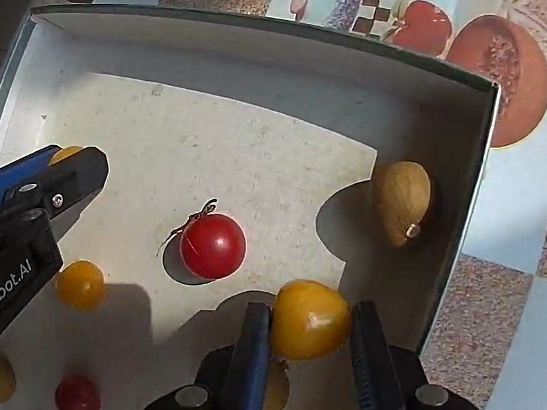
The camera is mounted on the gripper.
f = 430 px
Prompt: Depth estimate for the red tomato at (213, 243), please. Give it in cm.
Response: 14.0

Prompt: need width of the red tomato at (213, 243)
Give it in cm.
Response: 2.3

